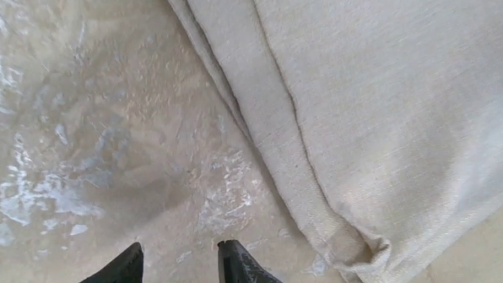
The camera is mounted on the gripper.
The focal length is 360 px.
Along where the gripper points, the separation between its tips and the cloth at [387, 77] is 8.7 centimeters.
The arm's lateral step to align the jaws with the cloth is 10.3 centimeters to the right.
